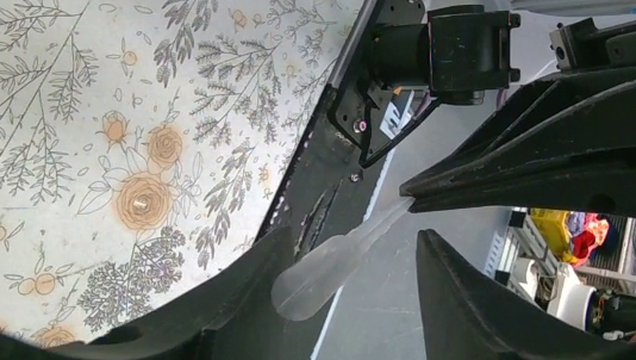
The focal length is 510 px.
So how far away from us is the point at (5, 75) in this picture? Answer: That's 29.9 centimeters.
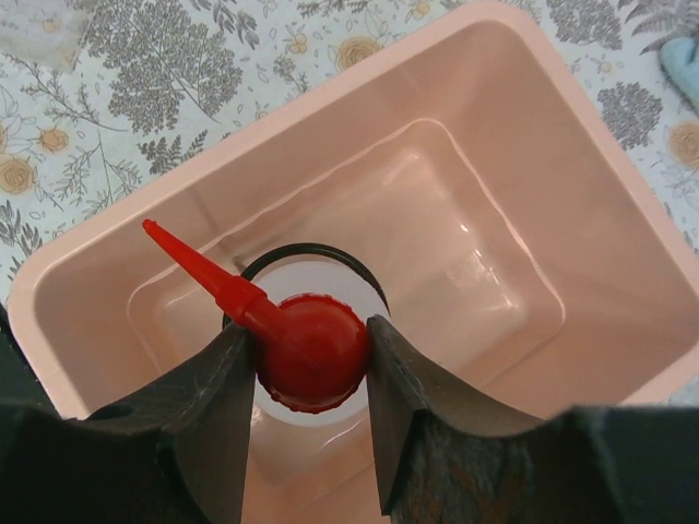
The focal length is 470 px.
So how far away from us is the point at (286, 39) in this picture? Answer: That's 37.9 centimeters.
